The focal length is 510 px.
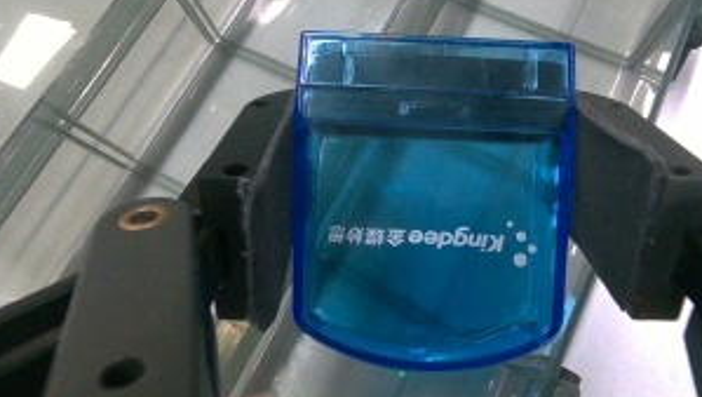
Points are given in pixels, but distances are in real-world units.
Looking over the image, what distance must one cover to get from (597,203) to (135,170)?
13.5 centimetres

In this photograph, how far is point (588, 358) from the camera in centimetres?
13.2

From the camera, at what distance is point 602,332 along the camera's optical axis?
0.438 feet

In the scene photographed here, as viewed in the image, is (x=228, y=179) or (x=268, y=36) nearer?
(x=228, y=179)

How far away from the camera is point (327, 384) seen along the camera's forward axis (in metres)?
0.140

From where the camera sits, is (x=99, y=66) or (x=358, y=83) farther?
(x=99, y=66)

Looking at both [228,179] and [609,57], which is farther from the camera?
[609,57]

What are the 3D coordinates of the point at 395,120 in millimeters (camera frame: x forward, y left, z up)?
(84, -8, 13)

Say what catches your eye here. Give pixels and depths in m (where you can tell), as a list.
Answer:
- clear compartment box (137, 57)
- small blue translucent case (435, 200): 0.084 m

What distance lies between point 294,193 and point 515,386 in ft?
0.284

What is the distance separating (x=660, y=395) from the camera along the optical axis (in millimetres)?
128

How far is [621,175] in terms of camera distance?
0.247ft

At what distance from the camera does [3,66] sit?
180 millimetres

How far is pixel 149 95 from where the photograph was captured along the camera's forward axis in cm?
17.0

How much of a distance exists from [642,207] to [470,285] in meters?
0.029

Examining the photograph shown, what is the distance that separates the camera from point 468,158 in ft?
0.274

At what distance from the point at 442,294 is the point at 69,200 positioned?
0.426 feet

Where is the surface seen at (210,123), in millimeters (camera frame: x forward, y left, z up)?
(165, 44, 24)
